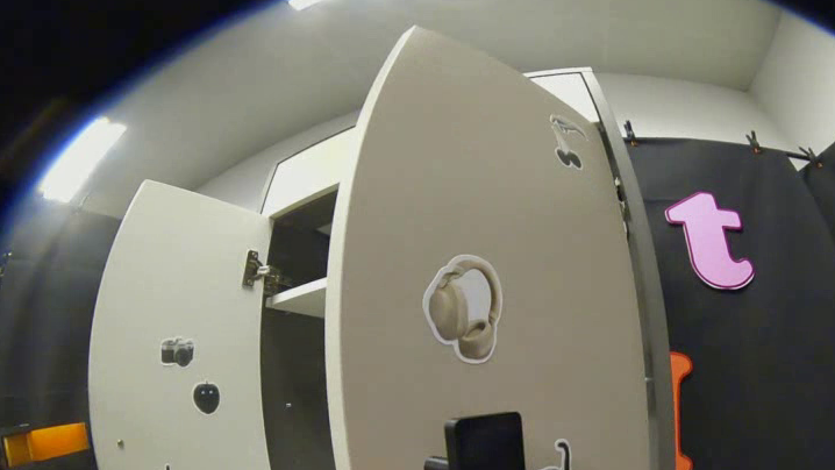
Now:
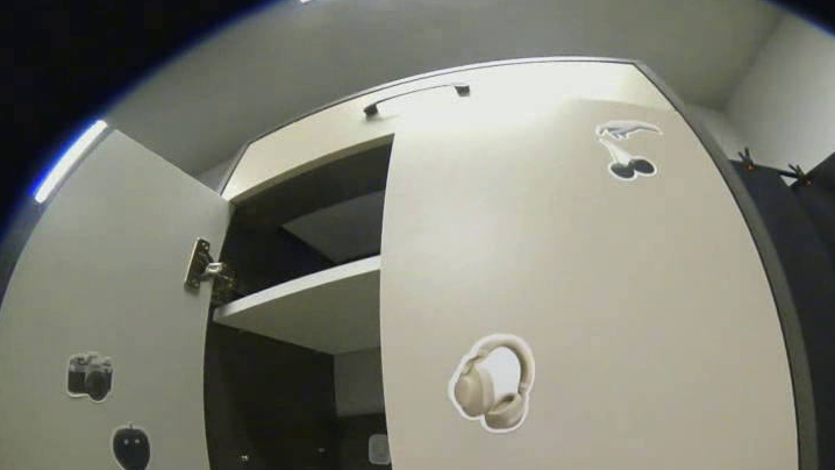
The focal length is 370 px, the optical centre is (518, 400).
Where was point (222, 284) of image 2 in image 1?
[271, 280]
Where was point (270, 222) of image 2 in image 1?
[305, 228]
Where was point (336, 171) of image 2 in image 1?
hidden
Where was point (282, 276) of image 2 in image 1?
[319, 268]
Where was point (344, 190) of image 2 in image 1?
hidden
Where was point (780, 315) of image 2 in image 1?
[654, 296]
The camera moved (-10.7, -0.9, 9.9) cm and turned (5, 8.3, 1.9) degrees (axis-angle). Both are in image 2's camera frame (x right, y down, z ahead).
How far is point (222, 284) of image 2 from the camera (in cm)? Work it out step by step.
Match in image 1: (271, 280)
Lens distortion: too large to triangulate
Depth ~ 29.1 cm
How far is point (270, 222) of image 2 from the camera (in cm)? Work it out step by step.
Match in image 1: (305, 228)
Lens distortion: too large to triangulate
Depth ~ 34.8 cm
